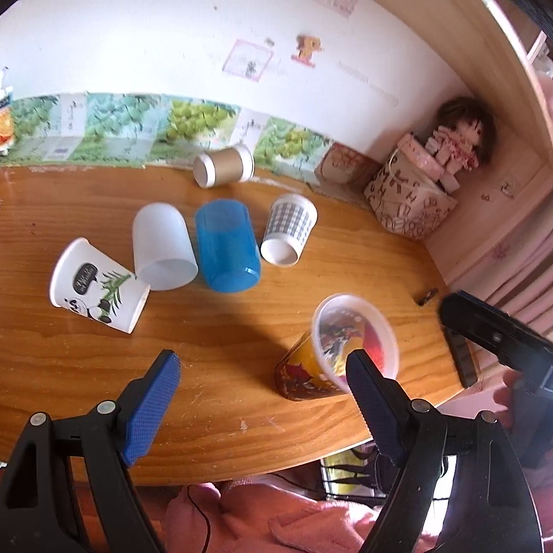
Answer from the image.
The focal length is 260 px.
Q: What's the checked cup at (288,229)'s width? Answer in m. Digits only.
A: 0.059
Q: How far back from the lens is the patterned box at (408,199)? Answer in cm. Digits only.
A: 49.5
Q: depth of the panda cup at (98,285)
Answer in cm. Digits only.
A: 19.2
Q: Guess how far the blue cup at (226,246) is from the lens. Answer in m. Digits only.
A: 0.279
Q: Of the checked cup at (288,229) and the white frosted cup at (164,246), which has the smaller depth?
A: white frosted cup
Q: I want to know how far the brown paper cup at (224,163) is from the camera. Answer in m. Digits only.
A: 0.372
